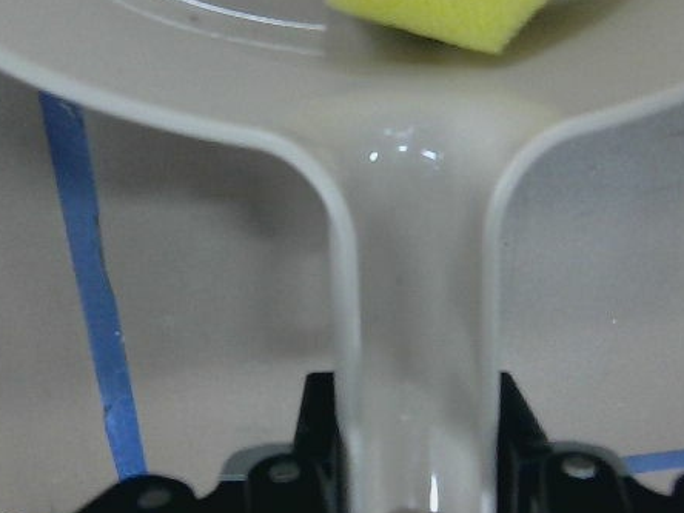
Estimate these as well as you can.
[request] Determine the distance from the spot at pixel 550,484 to the spot at pixel 632,456. Report lengths in cm. A rough figure will do.
[reply] 18 cm.
[request] Determine the distance from the spot at pixel 231,133 to the spot at pixel 20,336. Report lengths in cm. A rough figure will do.
[reply] 12 cm.
[request] Determine the distance from the spot at pixel 48,330 to the spot at pixel 635,174. Report lengths in cm. A rough figure will do.
[reply] 18 cm.
